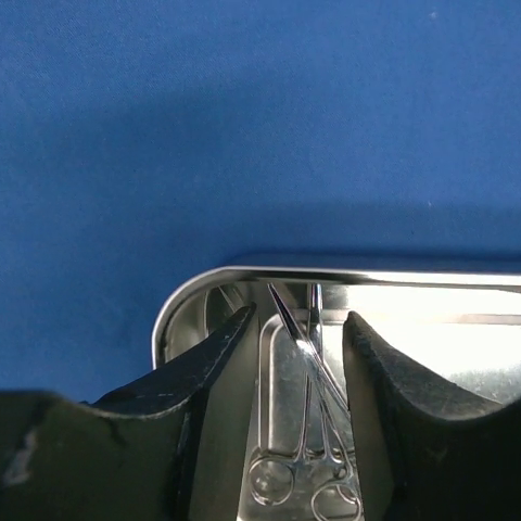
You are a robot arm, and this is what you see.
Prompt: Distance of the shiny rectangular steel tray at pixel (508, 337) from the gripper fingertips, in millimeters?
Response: 99

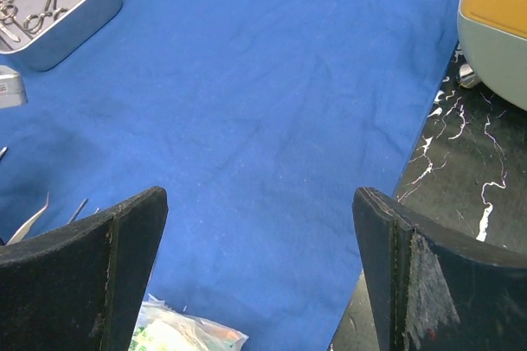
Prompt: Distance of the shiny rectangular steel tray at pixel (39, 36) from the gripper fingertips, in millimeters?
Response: 371

